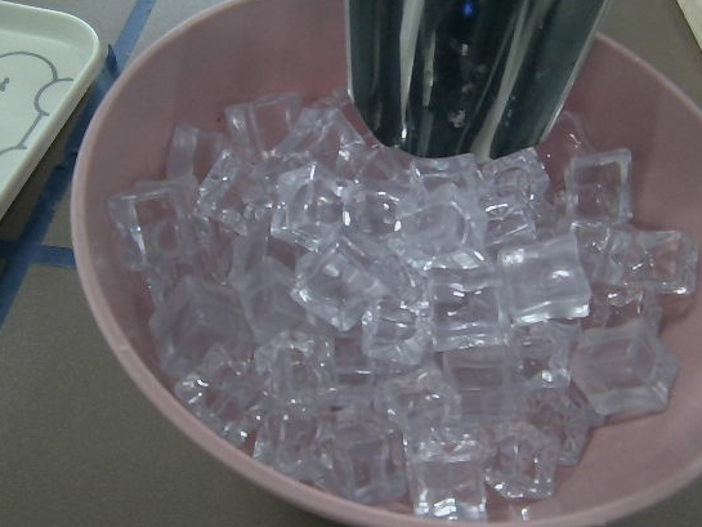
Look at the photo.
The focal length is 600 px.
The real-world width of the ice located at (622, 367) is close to 1.3 inches.
